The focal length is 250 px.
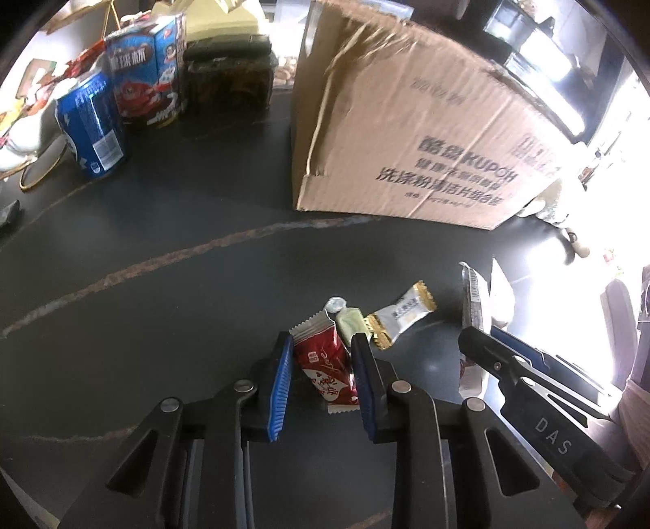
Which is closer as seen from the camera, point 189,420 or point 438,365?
point 189,420

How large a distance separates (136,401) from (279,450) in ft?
0.33

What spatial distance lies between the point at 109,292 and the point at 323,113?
7.48 inches

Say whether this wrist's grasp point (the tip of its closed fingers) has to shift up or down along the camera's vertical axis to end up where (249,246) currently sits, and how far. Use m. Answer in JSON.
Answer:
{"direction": "up", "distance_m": 0.056}

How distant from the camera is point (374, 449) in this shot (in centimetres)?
13.7

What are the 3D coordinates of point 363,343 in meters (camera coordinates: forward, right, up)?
(0.108, 0.019, -0.030)

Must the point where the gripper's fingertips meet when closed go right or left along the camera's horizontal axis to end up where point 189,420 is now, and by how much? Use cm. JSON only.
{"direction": "left", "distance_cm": 4.2}

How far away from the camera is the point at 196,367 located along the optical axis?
5.38 inches

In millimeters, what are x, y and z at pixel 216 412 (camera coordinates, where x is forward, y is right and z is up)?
(63, -32, -41)

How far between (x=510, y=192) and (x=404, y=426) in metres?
0.22

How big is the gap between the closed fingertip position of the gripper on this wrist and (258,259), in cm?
7.8

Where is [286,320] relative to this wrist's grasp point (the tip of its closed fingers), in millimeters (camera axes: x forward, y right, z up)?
(31, -23, 6)

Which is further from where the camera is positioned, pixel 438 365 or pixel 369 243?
pixel 369 243

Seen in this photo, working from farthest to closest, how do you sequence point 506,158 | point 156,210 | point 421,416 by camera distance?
point 156,210 > point 506,158 > point 421,416

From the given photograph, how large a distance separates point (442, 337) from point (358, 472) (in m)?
0.12

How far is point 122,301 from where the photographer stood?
139 mm

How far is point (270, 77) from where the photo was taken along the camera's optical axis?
21.3 centimetres

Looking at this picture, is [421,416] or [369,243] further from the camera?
[369,243]

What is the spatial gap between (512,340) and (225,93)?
14.02 inches

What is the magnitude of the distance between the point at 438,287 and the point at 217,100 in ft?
1.01

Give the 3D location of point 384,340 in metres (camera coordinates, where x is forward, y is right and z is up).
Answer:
(0.163, 0.043, -0.044)

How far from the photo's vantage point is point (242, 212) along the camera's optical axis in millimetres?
186

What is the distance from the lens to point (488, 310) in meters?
0.15

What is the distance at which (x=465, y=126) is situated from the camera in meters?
0.11

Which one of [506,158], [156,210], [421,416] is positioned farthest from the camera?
[156,210]

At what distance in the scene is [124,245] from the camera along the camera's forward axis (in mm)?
154

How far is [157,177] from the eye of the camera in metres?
0.18
